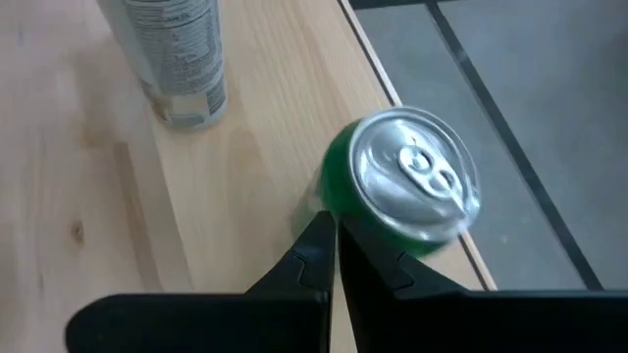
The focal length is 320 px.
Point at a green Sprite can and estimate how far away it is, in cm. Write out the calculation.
Location: (395, 179)
Edges: (322, 164), (479, 194)
Apparent size = sqrt((479 - 322)**2 + (194 - 164)**2) = 160 px
Physical size ~ 6.0 cm
Distance = focal length * physical size / apparent size = 320 * 6.0 / 160 = 12.0 cm
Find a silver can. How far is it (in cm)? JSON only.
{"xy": [167, 29], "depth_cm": 14.6}
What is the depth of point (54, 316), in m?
0.22
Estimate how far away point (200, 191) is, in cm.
22.5
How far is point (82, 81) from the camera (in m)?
0.28
